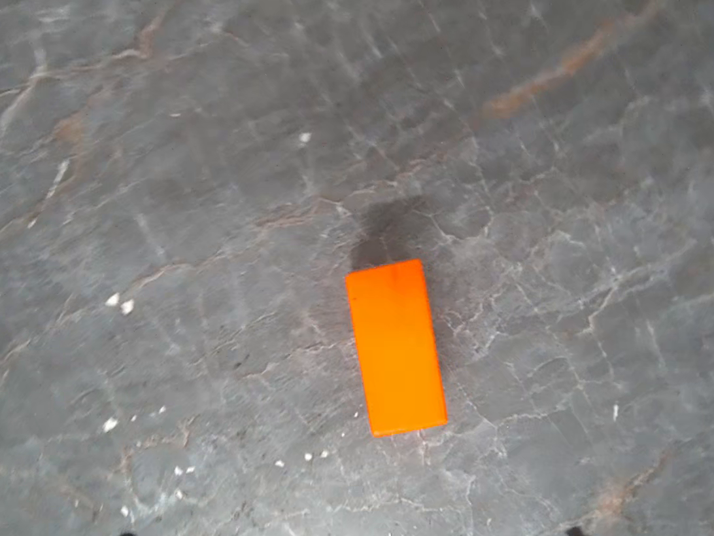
the orange brick width (mm):
30
more distant of the orange brick / the tabletop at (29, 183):
tabletop
Euclidean the orange brick at (395, 346)–the tabletop (mm):
179
the orange brick longest dimension (mm):
59
